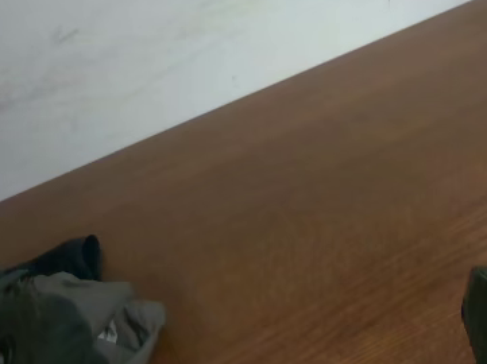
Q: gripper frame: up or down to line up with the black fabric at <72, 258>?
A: Down
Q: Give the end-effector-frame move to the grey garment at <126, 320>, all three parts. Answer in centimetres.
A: Left: 9.0cm, down: 17.7cm and forward: 14.6cm
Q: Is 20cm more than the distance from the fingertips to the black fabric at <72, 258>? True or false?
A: False
